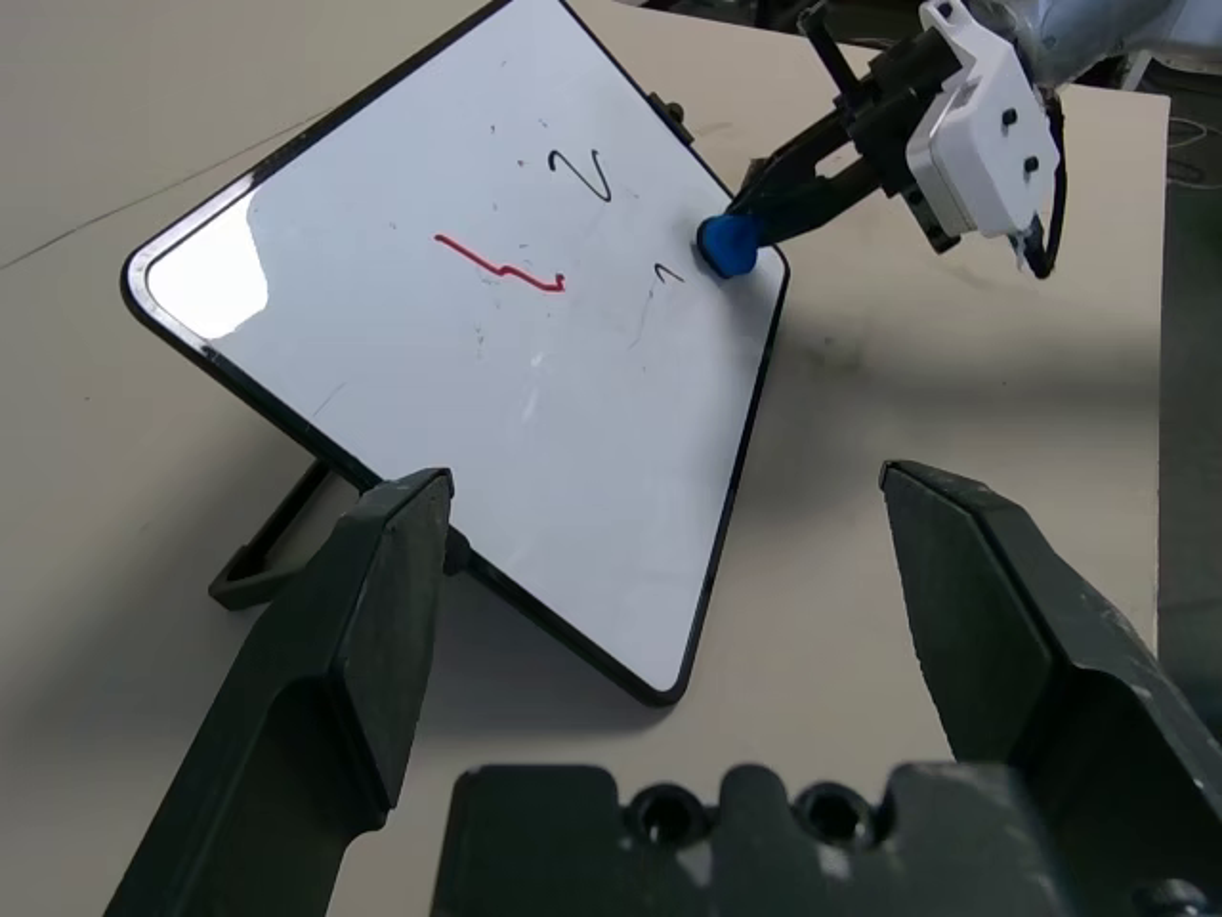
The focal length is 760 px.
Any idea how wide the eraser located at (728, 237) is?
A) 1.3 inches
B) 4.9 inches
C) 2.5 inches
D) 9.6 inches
A
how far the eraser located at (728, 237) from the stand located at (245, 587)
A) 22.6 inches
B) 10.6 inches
B
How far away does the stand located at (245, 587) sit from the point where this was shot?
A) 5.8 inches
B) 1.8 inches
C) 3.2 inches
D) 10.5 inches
D
